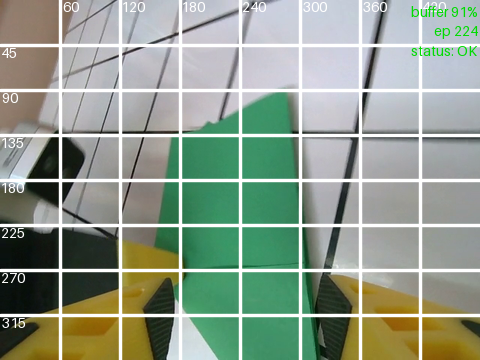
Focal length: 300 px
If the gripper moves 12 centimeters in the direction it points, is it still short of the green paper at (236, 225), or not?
No.

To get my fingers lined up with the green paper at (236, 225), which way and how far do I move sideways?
0.4 centimeters left.

